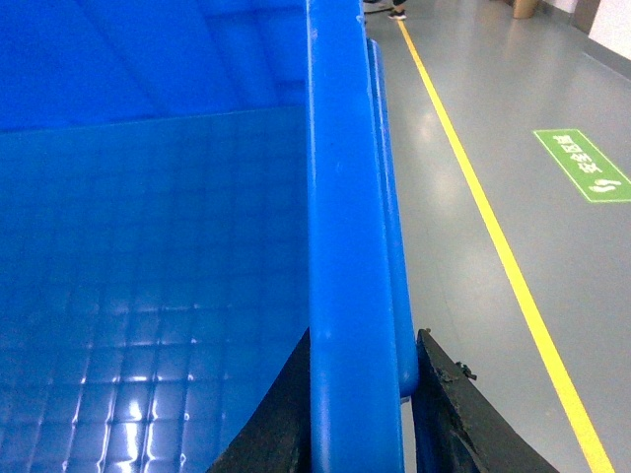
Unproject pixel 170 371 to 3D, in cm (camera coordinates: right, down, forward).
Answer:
(-8.9, 7.5, 23.0)

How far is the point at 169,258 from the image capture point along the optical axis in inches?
10.18

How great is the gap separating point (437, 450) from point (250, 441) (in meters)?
0.034

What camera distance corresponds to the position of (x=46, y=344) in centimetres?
24.6

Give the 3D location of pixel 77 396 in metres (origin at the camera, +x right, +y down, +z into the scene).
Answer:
(-0.145, 0.090, 0.233)

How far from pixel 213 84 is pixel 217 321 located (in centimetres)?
15.6

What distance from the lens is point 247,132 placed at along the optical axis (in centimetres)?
28.1

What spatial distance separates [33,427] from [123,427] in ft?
0.185

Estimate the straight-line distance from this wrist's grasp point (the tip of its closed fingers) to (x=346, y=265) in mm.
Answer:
32

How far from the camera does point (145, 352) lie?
9.29 inches

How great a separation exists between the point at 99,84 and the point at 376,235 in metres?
0.266

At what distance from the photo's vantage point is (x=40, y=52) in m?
0.236

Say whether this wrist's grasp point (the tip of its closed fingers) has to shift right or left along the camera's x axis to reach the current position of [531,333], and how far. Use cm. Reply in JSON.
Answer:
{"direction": "right", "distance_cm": 66.2}

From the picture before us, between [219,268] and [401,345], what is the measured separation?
18.8 cm

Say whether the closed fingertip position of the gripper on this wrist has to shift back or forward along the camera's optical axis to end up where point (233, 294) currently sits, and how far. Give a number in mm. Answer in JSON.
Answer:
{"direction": "forward", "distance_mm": 142}

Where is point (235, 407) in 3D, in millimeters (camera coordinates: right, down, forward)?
(-48, 90, 217)

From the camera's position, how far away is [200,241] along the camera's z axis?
26.1 centimetres

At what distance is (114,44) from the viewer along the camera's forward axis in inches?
9.00

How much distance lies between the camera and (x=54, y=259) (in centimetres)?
26.6

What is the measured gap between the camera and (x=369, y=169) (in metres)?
0.084

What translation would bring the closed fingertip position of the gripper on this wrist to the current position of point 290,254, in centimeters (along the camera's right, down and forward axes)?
(-2.9, -1.6, 14.8)

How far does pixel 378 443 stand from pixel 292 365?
2.2 cm
